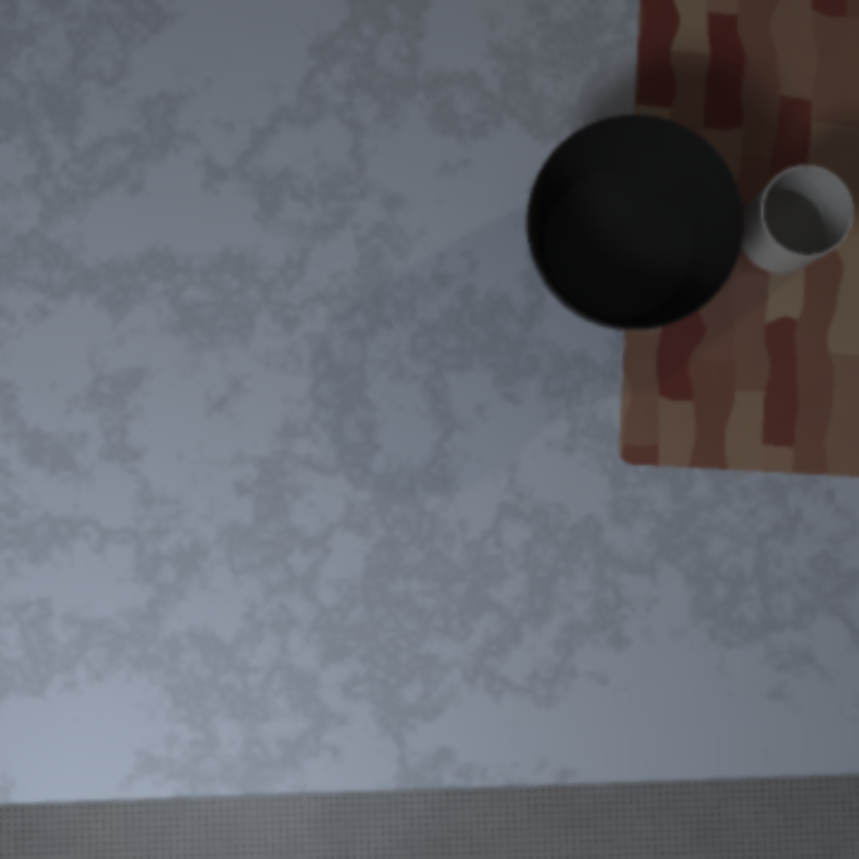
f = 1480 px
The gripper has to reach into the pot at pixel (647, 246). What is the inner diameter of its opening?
~16 centimetres
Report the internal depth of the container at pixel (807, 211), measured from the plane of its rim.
~7 centimetres
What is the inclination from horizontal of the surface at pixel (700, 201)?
~72°
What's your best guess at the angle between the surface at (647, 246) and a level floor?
~0°
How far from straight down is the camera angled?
~4°
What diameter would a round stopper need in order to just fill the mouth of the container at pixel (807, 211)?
~7 centimetres
